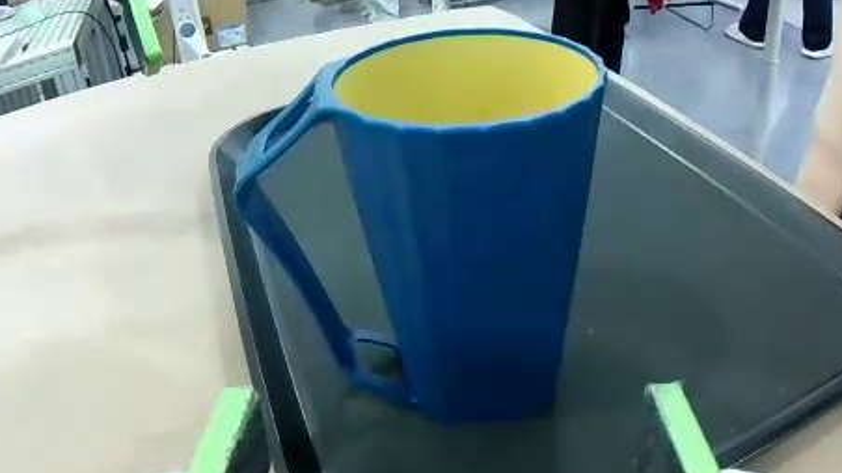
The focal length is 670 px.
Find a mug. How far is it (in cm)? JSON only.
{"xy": [462, 231], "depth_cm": 17.1}
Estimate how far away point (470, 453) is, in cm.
21.5
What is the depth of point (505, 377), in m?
0.211
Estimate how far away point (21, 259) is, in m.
0.328
